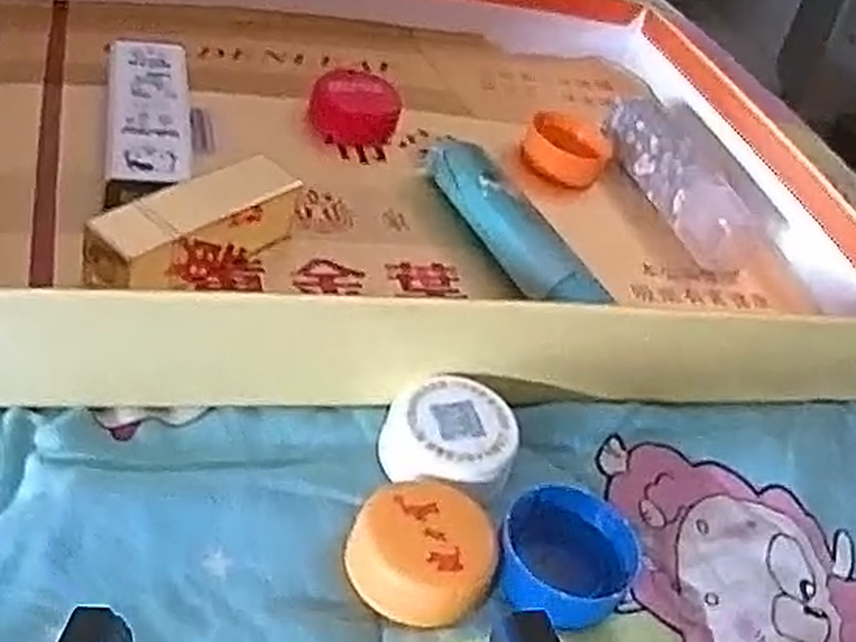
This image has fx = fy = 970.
By the rule that equal-sized things look smaller with distance, which of two equal-sized objects at these positions would seem largest, the orange cap at 417,550 or the red cap at 356,106? the orange cap
If an ultrasonic sensor beside the lens pinged both, which echo would return last: the red cap at 356,106 or the blue cap at 565,543? the red cap
Suppose the photo fades out column by column, beginning on the left. Is the blue cap at 565,543 gone before the middle of the picture? no
To have a horizontal scan of the image reach the red cap at 356,106 before the blue cap at 565,543, should it begin at the left or right edge? left
